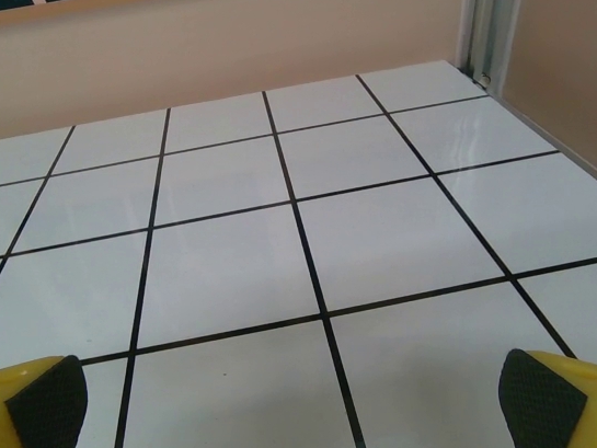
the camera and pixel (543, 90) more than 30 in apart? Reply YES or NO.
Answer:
NO
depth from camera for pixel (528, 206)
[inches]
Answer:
10.7 in
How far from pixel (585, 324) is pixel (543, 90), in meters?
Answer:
0.289 m
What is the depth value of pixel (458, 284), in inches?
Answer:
9.1 in
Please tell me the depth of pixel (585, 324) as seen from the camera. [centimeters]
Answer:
20.5 cm
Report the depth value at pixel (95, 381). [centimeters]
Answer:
20.7 cm
